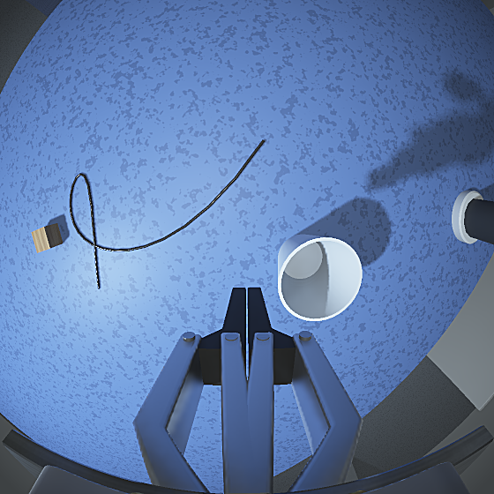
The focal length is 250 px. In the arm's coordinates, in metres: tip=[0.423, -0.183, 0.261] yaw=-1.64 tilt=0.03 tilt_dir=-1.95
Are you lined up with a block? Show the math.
Block: pixel (47, 237)
Spot straight below the gripper: (242, 239)
Offset right in the image ≈ -0.269 m
Offset up in the image ≈ 0.016 m
Image right, in the arm's axes = (cos(yaw), sin(yaw)) = (cos(-1.64), sin(-1.64)) = (-0.069, -0.998)
Image up, in the arm's axes = (-sin(yaw), cos(yaw)) = (0.998, -0.069)
Move = offset right × image right + offset up × image up = -0.269 × (-0.069, -0.998) + 0.016 × (0.998, -0.069) = (0.035, 0.267) m
Target = tip + move = (0.423, -0.183) + (0.035, 0.267) = (0.458, 0.084) m
Distance to move = √(0.035² + 0.267²) = 0.269 m
Lined up (within 0.02 m)? 0.269 ≥ 0.02, so no
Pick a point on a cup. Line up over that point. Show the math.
Cup: pixel (318, 276)
Spot straight below the gripper: (242, 239)
Offset right in the image ≈ 0.094 m
Offset up in the image ≈ -0.047 m
Image right, in the arm's axes = (cos(yaw), sin(yaw)) = (cos(-1.64), sin(-1.64)) = (-0.069, -0.998)
Image up, in the arm's axes = (-sin(yaw), cos(yaw)) = (0.998, -0.069)
Move = offset right × image right + offset up × image up = 0.094 × (-0.069, -0.998) + (-0.047) × (0.998, -0.069) = (-0.053, -0.091) m
Target = tip + move = (0.423, -0.183) + (-0.053, -0.091) = (0.370, -0.274) m
Distance to move = √((-0.053)² + (-0.091)²) = 0.105 m
Lined up to begin with (within 0.02 m)? 0.105 ≥ 0.02, so no
